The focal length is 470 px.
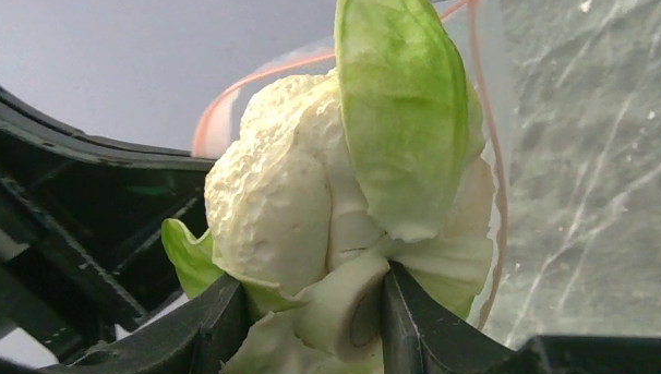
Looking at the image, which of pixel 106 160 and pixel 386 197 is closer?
pixel 386 197

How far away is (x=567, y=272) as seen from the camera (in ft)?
1.067

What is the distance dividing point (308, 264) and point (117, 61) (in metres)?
0.572

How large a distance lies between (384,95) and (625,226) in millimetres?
255

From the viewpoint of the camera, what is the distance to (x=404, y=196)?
11.8 centimetres

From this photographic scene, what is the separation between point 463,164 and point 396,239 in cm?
2.6

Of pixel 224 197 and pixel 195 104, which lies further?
pixel 195 104

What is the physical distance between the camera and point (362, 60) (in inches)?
4.46

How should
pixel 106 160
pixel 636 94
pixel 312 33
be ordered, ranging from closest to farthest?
pixel 106 160, pixel 636 94, pixel 312 33

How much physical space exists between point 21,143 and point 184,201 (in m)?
0.057

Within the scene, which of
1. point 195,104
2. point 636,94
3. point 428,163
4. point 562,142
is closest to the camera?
point 428,163

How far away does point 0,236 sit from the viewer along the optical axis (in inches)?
5.76

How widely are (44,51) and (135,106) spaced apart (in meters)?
0.116

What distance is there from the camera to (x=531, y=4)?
462 mm

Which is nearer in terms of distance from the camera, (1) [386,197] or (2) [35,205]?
(1) [386,197]

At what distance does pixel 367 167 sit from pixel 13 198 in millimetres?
113

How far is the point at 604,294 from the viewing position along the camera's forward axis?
0.955 ft

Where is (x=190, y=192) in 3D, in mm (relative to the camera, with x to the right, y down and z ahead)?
(-55, 2, 188)

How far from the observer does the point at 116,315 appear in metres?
0.171

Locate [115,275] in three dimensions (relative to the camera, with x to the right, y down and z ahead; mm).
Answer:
(-78, 32, 172)

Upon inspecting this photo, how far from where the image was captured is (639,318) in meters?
0.265

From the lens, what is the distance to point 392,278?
0.119 metres

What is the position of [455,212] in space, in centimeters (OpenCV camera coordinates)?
(3.5, 0.7, 12.9)
